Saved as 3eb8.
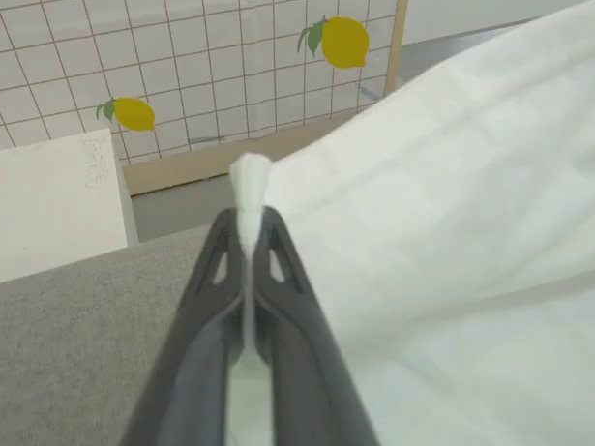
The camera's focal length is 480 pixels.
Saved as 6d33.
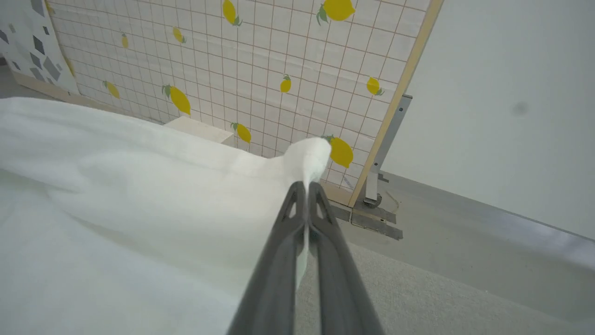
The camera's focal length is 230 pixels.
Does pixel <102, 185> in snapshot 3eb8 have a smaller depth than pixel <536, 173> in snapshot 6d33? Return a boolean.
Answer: true
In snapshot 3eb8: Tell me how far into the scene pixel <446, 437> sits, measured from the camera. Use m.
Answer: 0.165 m
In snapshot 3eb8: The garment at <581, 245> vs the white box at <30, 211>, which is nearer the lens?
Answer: the garment
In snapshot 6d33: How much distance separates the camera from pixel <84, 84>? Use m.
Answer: 0.951 m
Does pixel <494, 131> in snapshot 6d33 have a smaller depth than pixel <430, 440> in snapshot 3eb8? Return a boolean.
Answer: false
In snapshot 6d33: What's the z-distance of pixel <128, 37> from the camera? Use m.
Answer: 0.748 m
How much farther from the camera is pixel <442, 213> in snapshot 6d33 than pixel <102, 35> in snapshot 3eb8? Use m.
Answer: 0.283 m
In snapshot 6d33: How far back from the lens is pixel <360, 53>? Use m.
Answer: 0.546 m
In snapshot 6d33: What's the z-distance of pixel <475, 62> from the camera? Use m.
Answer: 0.619 m
